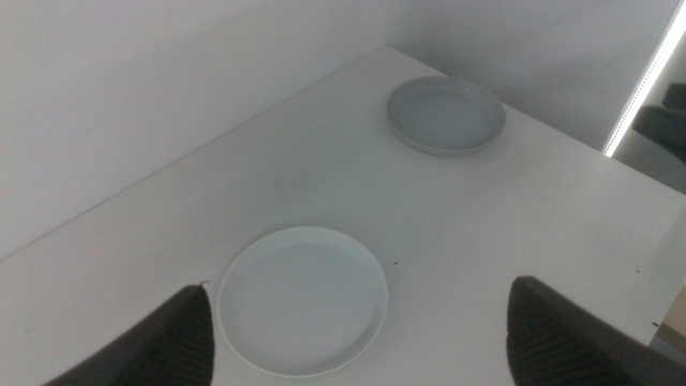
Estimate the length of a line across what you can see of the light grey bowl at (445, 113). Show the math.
Actual span ≈ 18.1 cm
Opposite edges: (387, 115), (505, 115)
Span in the image = 505 - 387 = 118 px
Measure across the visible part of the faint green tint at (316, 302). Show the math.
Actual span ≈ 19.5 cm
Opposite edges: (217, 302), (388, 302)
Span in the image = 388 - 217 = 171 px
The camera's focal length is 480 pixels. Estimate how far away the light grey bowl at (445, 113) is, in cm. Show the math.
Depth = focal length * actual span / span in the image = 480 * 18.1 / 118 = 73.6 cm
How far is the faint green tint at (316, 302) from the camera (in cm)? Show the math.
Depth = focal length * actual span / span in the image = 480 * 19.5 / 171 = 54.7 cm
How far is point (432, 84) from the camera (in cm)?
80.7
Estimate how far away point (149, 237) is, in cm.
63.7
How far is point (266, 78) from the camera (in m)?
0.755
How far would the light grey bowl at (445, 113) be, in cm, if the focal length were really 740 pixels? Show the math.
Depth = focal length * actual span / span in the image = 740 * 18.1 / 118 = 113.5 cm
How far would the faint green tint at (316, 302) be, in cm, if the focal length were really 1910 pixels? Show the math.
Depth = focal length * actual span / span in the image = 1910 * 19.5 / 171 = 217.8 cm
